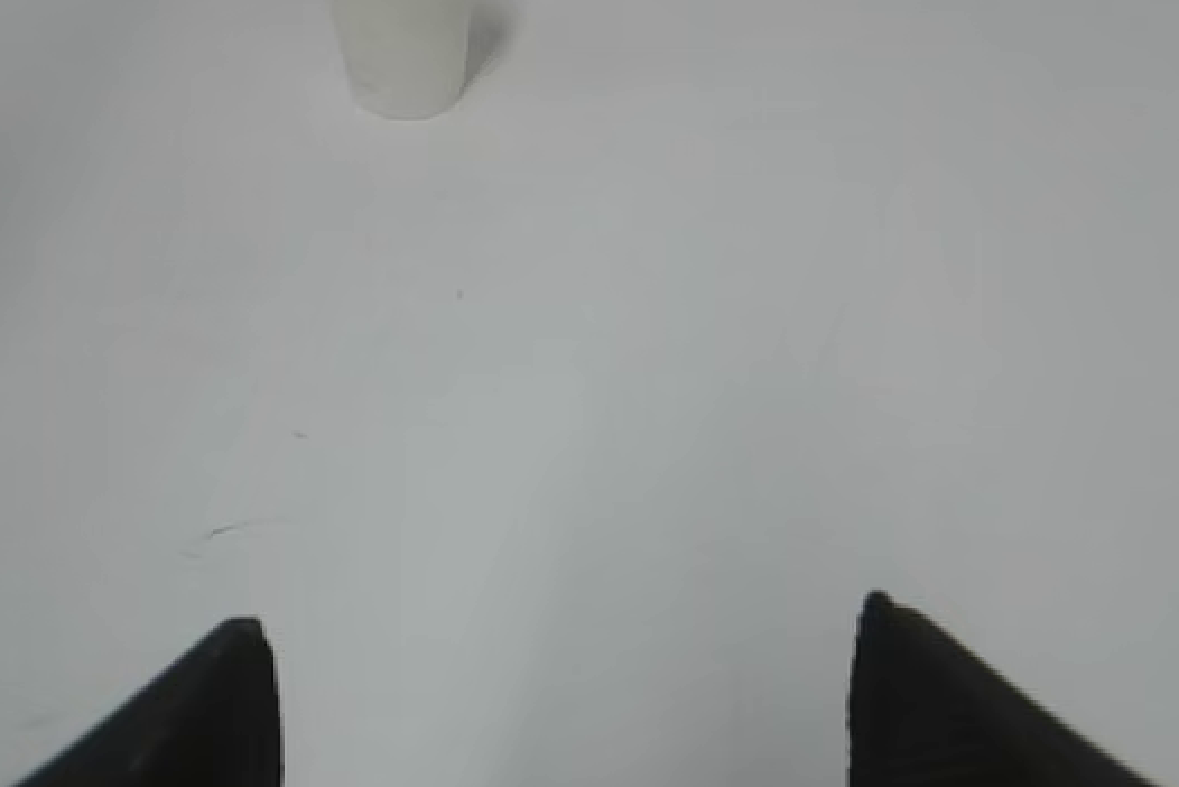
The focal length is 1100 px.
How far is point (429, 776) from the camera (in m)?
0.321
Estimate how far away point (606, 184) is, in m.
0.476
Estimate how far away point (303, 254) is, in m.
0.442
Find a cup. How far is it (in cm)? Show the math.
Position in the image: (400, 1)
Endpoints: (337, 32), (467, 32)
Size in pixels = 467 - 337 = 130 px
Real size ≈ 5.5 cm
Depth = focal length * real size / size in pixels = 1100 * 5.5 / 130 = 46.5 cm
